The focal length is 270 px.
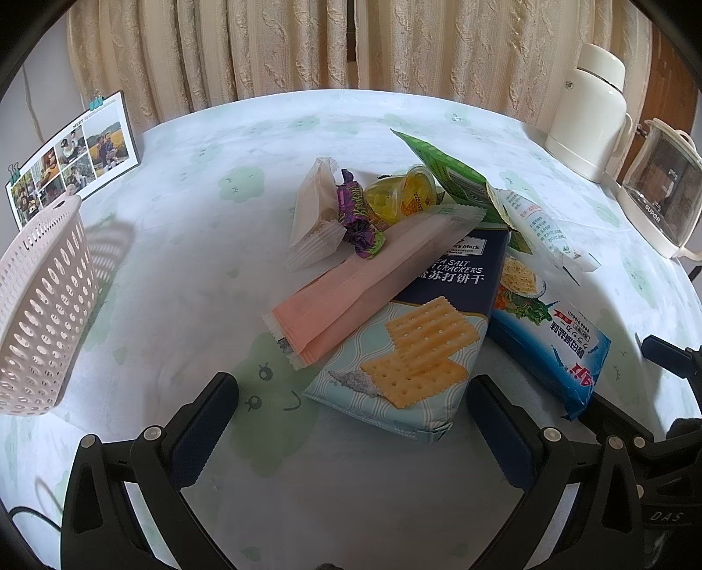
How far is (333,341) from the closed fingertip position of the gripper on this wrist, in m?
0.030

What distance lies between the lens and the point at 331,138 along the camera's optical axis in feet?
0.887

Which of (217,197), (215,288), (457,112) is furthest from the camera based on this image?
(457,112)

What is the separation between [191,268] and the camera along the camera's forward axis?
0.152 meters

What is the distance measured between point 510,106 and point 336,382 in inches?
39.78

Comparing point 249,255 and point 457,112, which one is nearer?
point 249,255

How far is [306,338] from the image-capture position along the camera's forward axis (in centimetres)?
10.6

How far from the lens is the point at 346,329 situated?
109 mm

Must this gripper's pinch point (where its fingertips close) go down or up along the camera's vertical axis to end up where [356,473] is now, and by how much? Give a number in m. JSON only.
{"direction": "down", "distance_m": 0.034}

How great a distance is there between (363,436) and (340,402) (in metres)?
0.023

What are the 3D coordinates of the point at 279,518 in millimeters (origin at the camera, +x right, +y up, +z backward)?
(-28, -86, -76)

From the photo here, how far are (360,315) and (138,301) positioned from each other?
5.74 inches

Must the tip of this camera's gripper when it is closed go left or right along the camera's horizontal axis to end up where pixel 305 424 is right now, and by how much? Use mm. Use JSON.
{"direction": "left", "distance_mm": 19}

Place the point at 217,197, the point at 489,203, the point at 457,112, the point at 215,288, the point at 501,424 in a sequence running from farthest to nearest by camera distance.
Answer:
the point at 457,112 → the point at 217,197 → the point at 215,288 → the point at 489,203 → the point at 501,424

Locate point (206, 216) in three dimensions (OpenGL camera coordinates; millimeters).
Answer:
(-116, 64, -186)

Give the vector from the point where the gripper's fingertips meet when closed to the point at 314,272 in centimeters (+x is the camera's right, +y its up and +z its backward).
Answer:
(-2.1, 4.8, -1.9)

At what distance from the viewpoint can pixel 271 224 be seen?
17.6 cm

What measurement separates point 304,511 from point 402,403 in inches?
2.37

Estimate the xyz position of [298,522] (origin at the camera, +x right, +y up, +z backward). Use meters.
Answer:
(-0.020, -0.087, -0.076)

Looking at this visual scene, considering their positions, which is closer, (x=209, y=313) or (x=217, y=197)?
(x=209, y=313)

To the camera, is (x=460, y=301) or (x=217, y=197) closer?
(x=460, y=301)

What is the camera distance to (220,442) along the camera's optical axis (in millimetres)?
94

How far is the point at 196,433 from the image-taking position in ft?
0.230

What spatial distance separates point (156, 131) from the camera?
1.049 feet

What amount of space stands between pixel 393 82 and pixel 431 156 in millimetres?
700

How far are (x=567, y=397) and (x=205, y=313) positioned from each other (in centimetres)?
18.8

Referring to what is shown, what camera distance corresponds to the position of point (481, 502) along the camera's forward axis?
78 mm
